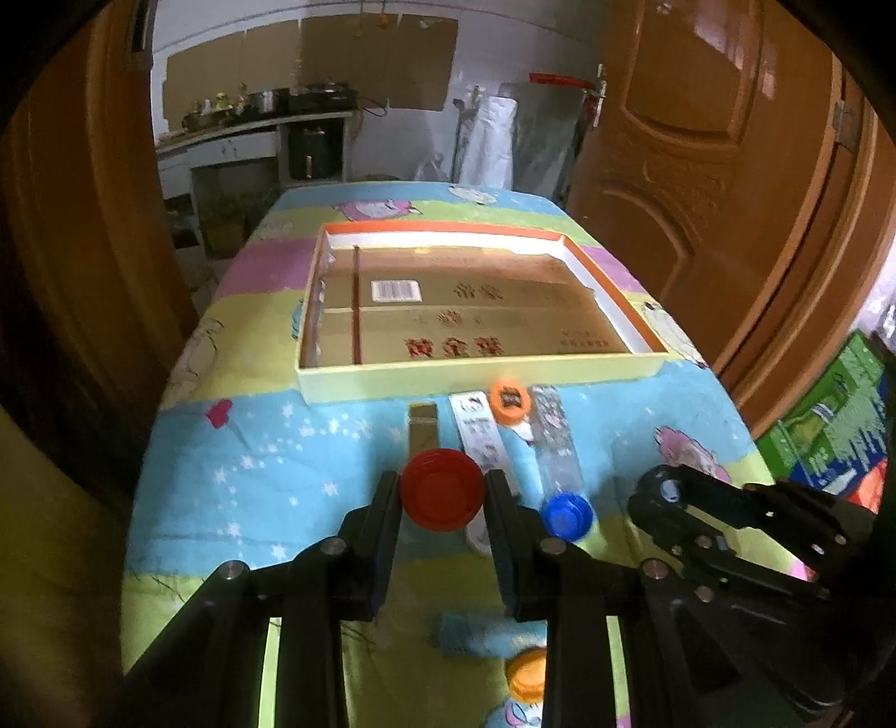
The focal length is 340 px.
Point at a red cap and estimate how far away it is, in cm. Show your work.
Position in the image: (442, 489)
Edges: (442, 448), (442, 532)
Apparent size = 532 - 448 = 84 px
Real size ≈ 3.0 cm
Depth = focal length * real size / apparent size = 340 * 3.0 / 84 = 12.1 cm
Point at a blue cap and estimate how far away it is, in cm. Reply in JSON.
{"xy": [566, 513], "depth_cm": 18.6}
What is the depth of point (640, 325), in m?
0.290
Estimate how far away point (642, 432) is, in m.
0.237
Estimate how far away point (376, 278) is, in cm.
31.1
